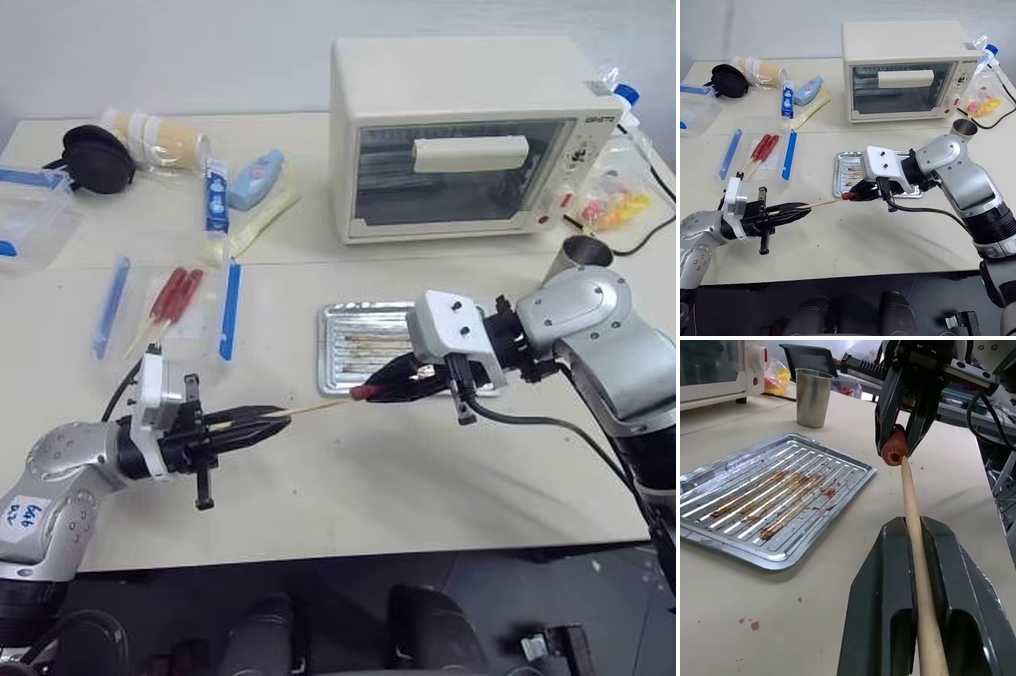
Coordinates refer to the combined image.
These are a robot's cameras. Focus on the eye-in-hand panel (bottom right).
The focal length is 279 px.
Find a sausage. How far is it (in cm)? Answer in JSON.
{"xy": [894, 451], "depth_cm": 16.7}
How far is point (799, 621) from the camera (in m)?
0.18
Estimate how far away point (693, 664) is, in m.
0.15
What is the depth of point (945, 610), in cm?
6.1
